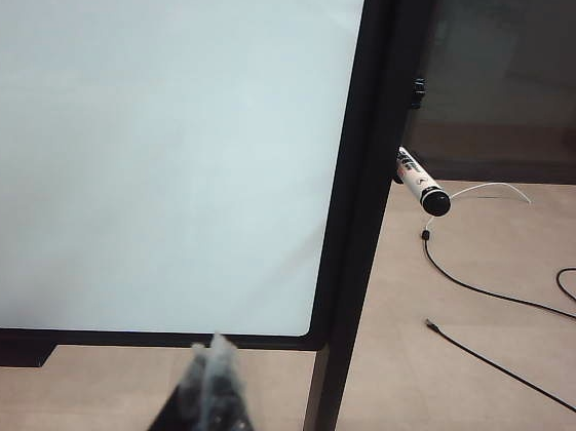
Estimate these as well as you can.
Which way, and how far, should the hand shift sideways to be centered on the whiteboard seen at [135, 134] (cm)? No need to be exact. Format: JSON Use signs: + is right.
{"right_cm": -7}
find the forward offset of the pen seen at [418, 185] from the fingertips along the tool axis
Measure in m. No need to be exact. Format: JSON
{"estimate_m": 0.17}
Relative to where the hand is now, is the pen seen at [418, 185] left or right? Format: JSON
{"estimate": "right"}
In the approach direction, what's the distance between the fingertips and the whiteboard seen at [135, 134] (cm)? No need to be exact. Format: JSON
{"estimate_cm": 21}
